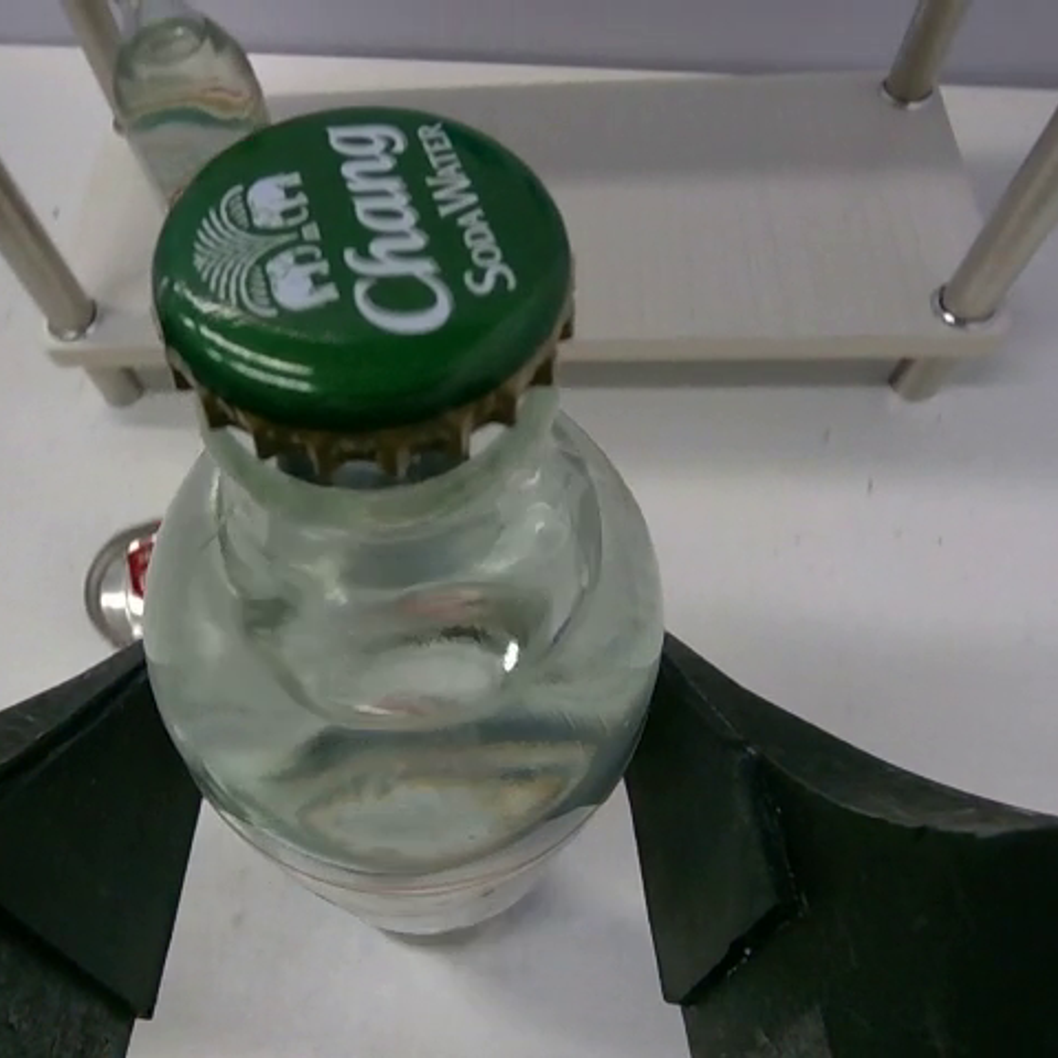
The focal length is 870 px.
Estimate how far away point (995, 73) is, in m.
0.584
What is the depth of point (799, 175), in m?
0.474
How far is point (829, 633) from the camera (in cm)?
42.3
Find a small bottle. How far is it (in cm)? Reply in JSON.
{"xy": [188, 87], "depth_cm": 36.4}
